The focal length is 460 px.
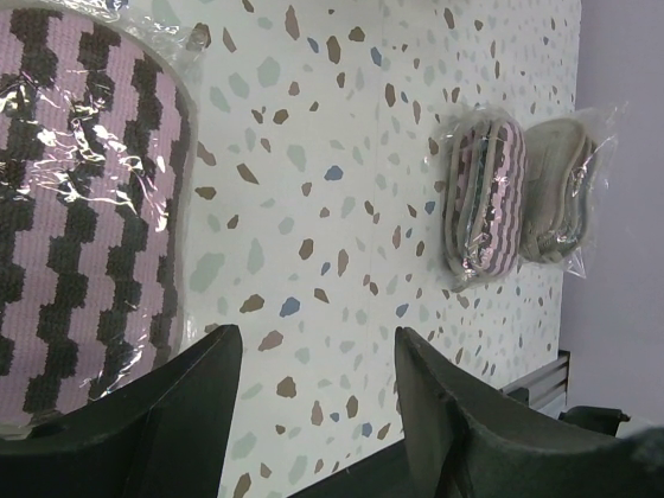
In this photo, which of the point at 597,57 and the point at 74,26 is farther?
the point at 597,57

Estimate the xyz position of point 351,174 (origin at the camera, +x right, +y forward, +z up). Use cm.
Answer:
(1.5, 35.5, 5.6)

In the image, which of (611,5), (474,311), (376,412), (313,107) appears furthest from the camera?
(611,5)

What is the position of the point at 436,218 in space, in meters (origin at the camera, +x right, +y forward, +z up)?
(0.102, 0.448, 0.029)

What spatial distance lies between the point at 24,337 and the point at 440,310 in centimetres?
37.6

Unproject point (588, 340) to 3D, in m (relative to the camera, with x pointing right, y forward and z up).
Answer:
(0.426, 0.750, -0.152)

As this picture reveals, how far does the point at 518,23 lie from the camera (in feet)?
1.837

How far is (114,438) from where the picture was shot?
0.218 feet

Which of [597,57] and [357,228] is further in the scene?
[597,57]

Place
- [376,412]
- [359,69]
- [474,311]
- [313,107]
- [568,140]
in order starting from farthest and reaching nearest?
[474,311] → [568,140] → [376,412] → [359,69] → [313,107]

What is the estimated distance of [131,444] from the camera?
0.070m

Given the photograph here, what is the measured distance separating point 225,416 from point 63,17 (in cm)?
14.7

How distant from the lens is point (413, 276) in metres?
0.424

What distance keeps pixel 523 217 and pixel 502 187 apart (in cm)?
6.9

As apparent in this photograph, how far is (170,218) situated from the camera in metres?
0.195

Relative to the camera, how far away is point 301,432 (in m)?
0.332

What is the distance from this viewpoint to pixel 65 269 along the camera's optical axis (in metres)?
0.164

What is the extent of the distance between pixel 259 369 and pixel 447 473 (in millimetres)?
234

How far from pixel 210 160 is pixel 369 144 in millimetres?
146

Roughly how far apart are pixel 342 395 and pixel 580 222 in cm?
29.5

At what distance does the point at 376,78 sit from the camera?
1.213 ft

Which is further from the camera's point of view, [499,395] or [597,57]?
[597,57]

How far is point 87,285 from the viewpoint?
169 millimetres
